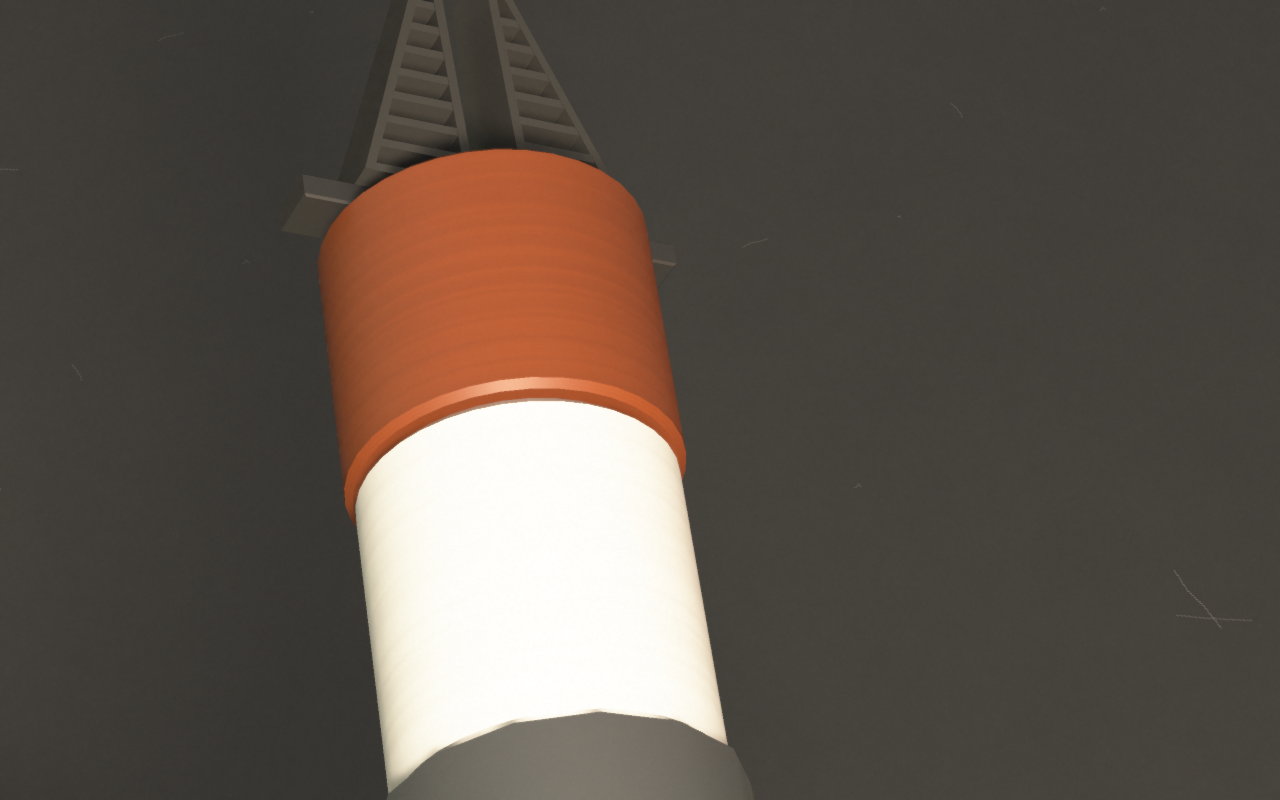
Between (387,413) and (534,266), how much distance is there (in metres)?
0.043

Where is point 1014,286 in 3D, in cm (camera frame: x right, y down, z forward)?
(18.9, -5.7, 214.4)

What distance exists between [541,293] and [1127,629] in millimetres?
1193

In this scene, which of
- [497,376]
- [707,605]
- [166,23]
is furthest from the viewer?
[166,23]

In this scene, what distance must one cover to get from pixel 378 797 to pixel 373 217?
1.110 m

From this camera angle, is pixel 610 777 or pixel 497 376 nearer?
pixel 610 777

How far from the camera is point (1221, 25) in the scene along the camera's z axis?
2.244 meters

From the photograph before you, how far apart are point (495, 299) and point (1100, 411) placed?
1262 mm

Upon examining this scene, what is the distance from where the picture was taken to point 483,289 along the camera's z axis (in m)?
0.865

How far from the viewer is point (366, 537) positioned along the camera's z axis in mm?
860

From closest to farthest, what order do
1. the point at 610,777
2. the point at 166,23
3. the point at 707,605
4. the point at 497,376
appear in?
the point at 610,777 < the point at 497,376 < the point at 707,605 < the point at 166,23

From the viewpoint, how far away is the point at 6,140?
220.2cm

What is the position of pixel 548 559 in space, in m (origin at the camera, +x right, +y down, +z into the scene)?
(-0.018, 0.031, 0.829)

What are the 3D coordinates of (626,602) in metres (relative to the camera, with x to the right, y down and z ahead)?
(-0.003, 0.039, 0.828)

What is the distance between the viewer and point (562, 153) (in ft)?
3.045

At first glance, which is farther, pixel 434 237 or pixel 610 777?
pixel 434 237

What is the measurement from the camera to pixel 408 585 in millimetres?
839

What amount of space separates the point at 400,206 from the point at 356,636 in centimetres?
115.4

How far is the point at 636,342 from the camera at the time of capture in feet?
2.864

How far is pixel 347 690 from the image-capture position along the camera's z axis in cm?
200.6

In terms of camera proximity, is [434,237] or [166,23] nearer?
[434,237]

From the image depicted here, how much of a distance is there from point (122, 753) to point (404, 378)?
3.789 feet

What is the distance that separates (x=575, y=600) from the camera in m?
0.824
